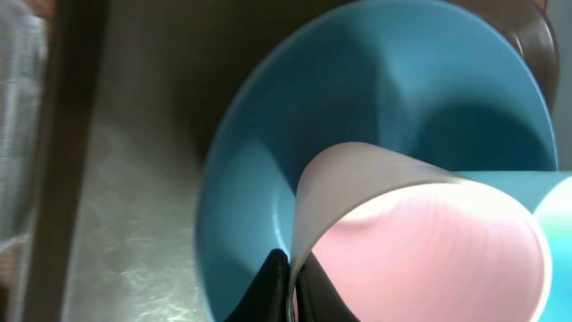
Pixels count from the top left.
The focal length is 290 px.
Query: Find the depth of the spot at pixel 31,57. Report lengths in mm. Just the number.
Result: 109
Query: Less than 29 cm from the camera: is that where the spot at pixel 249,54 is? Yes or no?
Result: yes
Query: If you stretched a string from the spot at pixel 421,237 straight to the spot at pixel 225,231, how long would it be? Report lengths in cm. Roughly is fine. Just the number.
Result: 9
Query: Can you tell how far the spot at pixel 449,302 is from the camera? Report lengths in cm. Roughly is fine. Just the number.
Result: 11
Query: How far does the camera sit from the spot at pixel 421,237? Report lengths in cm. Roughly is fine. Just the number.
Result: 13
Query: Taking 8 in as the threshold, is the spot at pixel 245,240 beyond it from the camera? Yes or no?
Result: no
